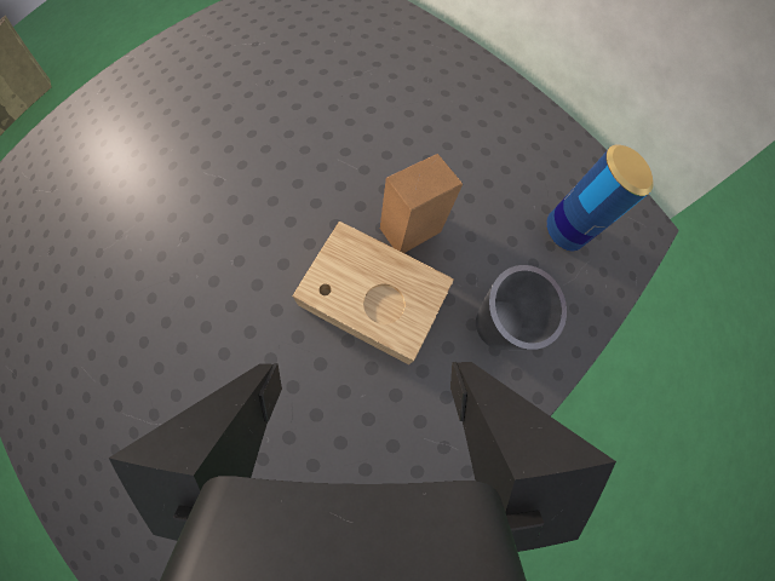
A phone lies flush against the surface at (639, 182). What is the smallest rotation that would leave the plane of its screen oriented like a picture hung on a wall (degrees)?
89

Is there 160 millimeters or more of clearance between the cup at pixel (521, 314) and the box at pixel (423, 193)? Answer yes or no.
no

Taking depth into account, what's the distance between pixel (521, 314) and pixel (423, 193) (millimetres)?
158

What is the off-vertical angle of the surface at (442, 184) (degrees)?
89

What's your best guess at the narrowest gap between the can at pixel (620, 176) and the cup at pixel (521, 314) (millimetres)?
78

